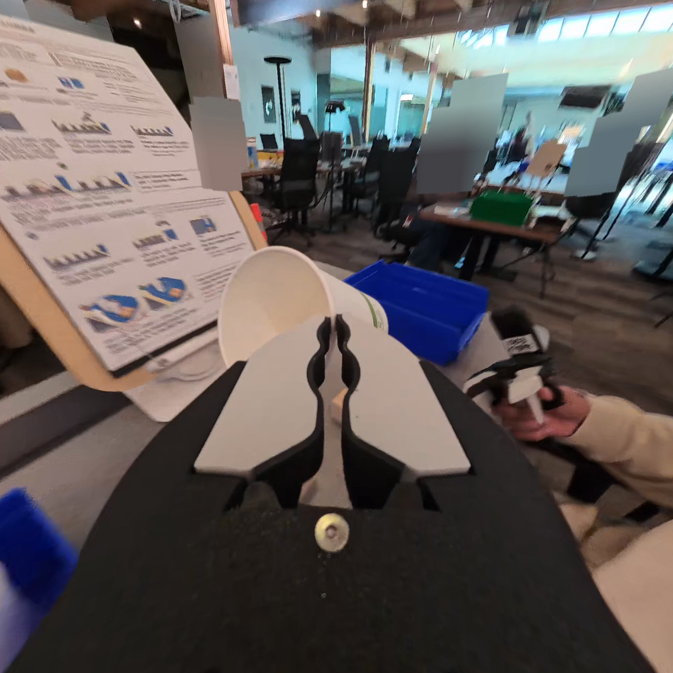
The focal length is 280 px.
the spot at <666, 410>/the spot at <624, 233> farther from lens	the spot at <624, 233>
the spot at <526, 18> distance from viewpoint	4.74 m
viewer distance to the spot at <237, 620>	0.04 m
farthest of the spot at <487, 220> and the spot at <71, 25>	the spot at <71, 25>
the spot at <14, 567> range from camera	0.28 m
